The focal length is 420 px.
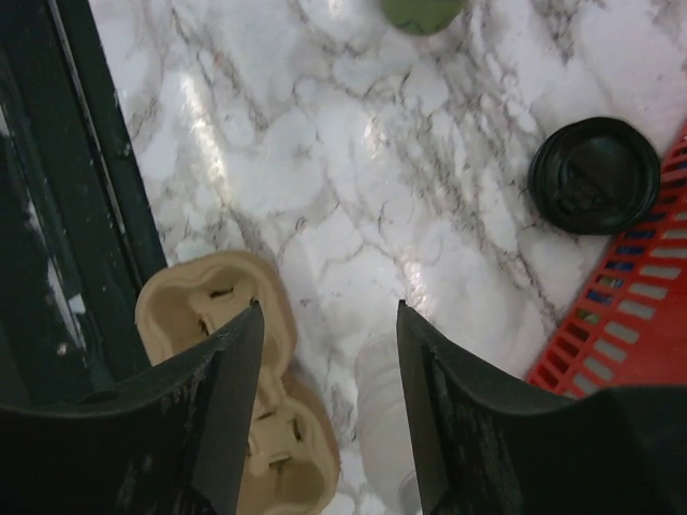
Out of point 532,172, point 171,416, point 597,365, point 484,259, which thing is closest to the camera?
point 171,416

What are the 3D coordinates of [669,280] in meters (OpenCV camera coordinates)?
(0.207, 0.013, 0.267)

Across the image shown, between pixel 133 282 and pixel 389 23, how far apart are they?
1.037 feet

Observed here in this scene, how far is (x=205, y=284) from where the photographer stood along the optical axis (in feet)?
1.047

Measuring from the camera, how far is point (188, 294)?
1.085 feet

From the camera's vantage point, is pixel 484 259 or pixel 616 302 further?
pixel 484 259

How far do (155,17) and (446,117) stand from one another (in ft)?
0.856

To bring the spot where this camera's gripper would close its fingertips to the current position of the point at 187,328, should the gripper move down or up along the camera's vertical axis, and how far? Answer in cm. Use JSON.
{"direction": "down", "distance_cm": 3.5}

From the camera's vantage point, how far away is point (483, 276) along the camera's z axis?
14.69 inches

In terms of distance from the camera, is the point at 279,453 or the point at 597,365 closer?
the point at 597,365

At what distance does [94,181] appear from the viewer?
36.7 centimetres

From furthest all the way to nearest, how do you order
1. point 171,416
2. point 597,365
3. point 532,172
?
point 532,172 → point 597,365 → point 171,416

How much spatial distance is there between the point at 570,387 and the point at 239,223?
11.48 inches

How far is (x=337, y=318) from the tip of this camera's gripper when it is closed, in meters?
0.230

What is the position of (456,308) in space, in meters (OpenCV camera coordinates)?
(0.098, 0.043, 0.376)

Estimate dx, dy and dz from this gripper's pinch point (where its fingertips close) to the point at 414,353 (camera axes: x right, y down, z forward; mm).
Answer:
(24, 4, -41)

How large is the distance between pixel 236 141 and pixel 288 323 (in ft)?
0.544

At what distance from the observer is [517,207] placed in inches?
14.46

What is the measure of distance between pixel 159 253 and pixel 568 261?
14.29 inches

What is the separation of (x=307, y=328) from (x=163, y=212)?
162 millimetres

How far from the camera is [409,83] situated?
35.7 cm

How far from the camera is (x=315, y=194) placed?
14.43 inches

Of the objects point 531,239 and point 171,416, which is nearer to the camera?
point 171,416

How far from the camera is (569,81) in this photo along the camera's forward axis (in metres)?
0.357

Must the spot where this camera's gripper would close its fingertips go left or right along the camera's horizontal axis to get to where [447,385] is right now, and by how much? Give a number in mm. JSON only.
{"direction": "right", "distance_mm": 25}

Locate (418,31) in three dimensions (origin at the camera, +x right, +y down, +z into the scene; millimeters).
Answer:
(59, -188, 344)

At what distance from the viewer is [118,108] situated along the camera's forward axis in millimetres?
362
